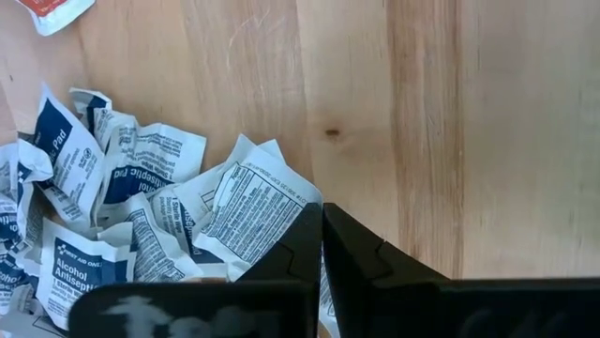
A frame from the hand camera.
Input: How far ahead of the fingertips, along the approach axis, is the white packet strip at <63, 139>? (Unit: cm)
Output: 1.7 cm.
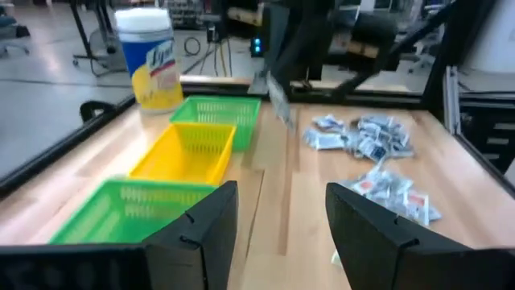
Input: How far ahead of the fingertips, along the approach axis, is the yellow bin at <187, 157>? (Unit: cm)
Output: 32.4 cm.
